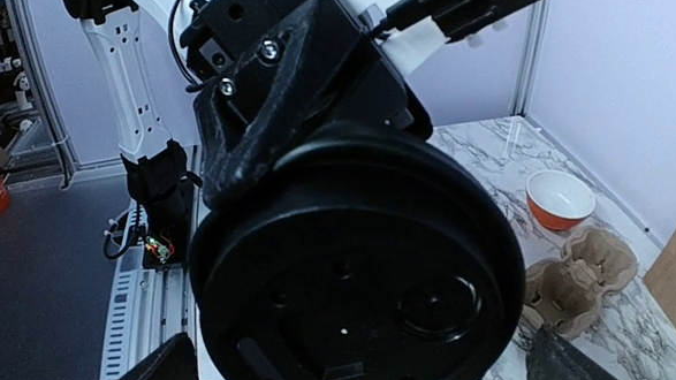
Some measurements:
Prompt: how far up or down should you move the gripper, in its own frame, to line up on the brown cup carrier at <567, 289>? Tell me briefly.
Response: Go 24.6 cm down.

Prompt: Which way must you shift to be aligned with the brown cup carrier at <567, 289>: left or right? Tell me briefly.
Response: Looks like right.

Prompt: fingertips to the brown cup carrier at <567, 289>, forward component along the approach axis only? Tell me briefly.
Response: About 25.3 cm.

